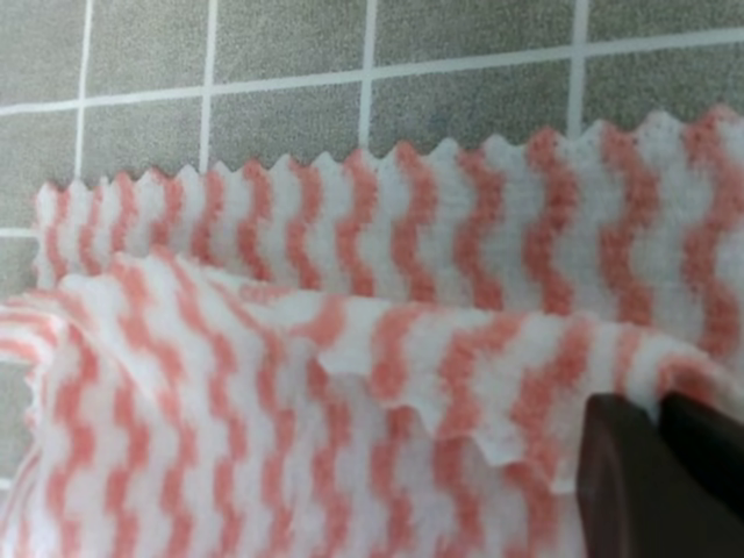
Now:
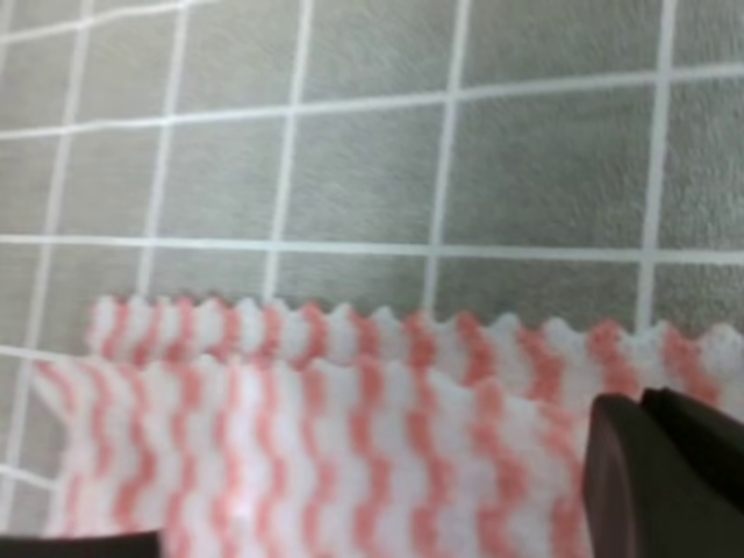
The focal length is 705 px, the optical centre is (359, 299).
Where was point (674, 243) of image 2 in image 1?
[604, 35]
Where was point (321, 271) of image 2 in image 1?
[256, 110]
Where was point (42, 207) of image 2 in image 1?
out of view
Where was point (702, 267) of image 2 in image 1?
[632, 56]
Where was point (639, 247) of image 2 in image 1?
[570, 43]
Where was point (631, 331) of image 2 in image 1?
[565, 131]
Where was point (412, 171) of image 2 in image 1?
out of view
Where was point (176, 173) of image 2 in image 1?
[103, 27]
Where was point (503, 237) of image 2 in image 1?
[436, 51]
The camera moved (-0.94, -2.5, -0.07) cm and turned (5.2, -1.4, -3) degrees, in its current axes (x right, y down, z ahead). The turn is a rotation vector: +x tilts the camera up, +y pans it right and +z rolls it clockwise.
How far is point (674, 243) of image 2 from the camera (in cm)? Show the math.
Match in image 1: (604, 35)
Lens distortion: small
Corrected for the turn = (604, 35) rotated by (-5.2, 1.4, 3) degrees = (628, 117)
Disparity in y = 117 − 243 = -126 px
Pixels from centre = 117 − 299 = -182 px
Depth = (focal length × move down − pixels from centre × move ahead) ÷ disparity = (705 × (-2.5) − (-182) × (-0.07)) ÷ (-126) = (-1762.5 − 12.74) ÷ (-126) = -1775.24 ÷ (-126) = 14.1 cm
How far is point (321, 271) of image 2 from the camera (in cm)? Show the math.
Match in image 1: (256, 110)
Lens distortion: small
Corrected for the turn = (256, 110) rotated by (-5.2, 1.4, 3) degrees = (284, 173)
Disparity in y = 173 − 271 = -98 px
Pixels from centre = 173 − 299 = -126 px
Depth = (focal length × move down − pixels from centre × move ahead) ÷ disparity = (705 × (-2.5) − (-126) × (-0.07)) ÷ (-98) = (-1762.5 − 8.82) ÷ (-98) = -1771.32 ÷ (-98) = 18.1 cm
